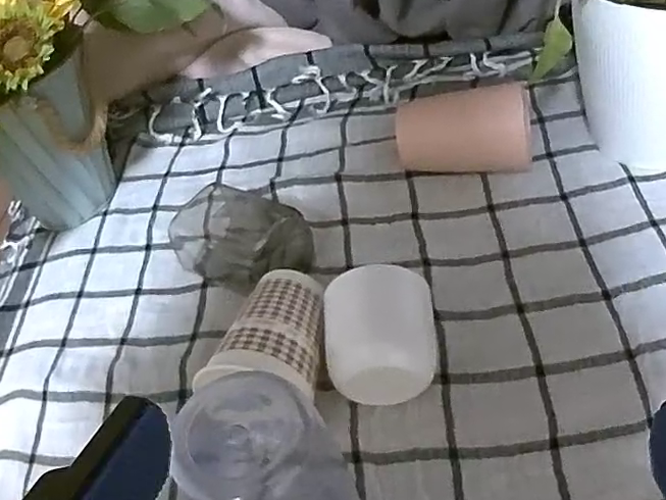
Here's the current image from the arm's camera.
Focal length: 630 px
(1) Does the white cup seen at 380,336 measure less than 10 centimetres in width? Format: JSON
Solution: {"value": true}
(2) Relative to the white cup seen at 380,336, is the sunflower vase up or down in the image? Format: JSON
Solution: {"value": "up"}
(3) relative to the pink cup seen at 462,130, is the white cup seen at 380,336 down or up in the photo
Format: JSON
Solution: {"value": "down"}
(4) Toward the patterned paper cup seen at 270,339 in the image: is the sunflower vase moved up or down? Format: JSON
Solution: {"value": "down"}
